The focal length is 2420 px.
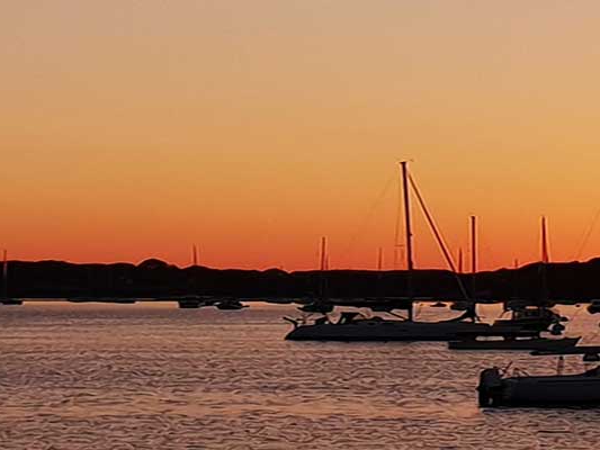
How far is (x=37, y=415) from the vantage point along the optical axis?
6085cm

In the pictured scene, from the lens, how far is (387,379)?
7671 cm

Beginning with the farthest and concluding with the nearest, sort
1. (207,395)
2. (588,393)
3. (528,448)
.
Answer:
(207,395), (588,393), (528,448)

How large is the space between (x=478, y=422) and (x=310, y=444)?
228 inches

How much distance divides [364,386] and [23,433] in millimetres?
19913

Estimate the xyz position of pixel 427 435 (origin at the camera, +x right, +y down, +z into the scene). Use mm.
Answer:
(2784, 4618, 52919)

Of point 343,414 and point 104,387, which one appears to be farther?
point 104,387

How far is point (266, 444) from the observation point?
51405 mm

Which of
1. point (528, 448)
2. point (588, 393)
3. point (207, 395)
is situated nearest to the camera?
point (528, 448)

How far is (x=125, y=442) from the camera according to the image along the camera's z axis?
170ft

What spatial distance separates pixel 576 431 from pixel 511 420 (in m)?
3.58

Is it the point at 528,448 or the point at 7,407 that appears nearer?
the point at 528,448

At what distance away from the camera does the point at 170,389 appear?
241 ft

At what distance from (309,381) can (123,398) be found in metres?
10.1

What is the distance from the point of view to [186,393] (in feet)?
233

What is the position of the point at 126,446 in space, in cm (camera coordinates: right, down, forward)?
(-364, 465, 5103)

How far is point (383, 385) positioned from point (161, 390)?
22.0 feet

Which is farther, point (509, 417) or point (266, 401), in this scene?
point (266, 401)

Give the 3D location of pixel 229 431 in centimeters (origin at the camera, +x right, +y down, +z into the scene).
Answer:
(-161, 468, 5493)

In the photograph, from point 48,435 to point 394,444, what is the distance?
8160 mm

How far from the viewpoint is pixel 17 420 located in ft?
194

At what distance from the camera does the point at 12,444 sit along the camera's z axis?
5165 centimetres

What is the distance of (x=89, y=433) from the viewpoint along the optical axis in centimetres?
5462
